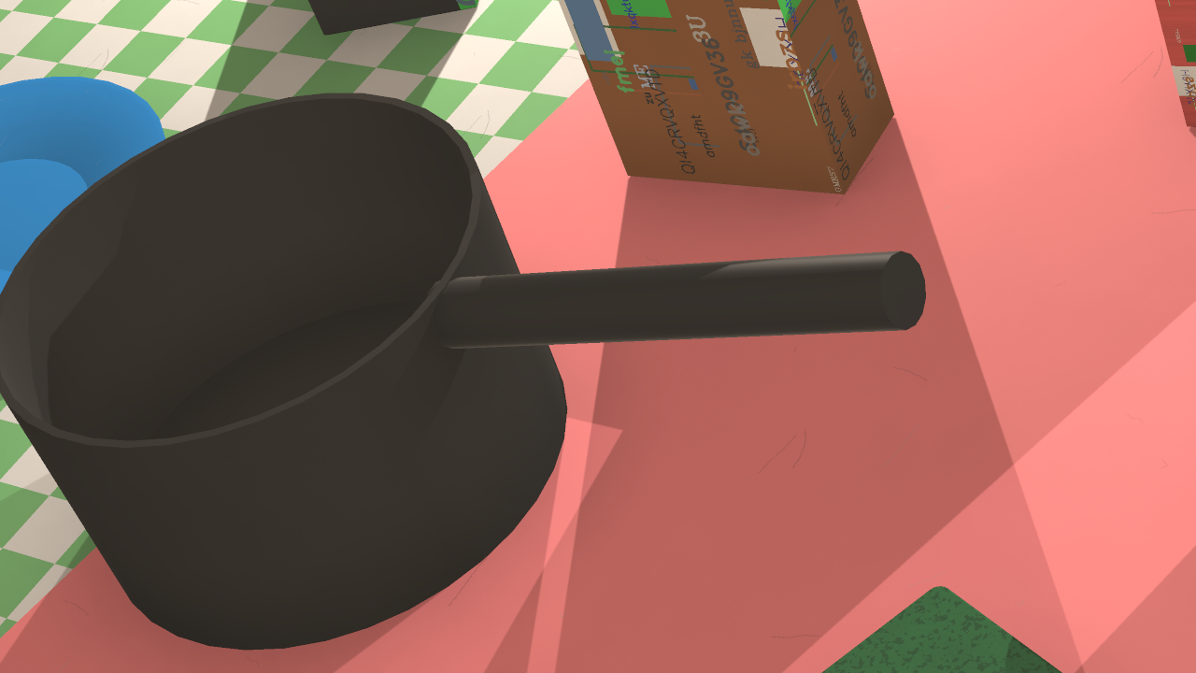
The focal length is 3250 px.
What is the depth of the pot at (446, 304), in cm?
112.7
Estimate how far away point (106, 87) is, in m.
1.30
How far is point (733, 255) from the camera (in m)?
1.12
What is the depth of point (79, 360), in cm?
110.8
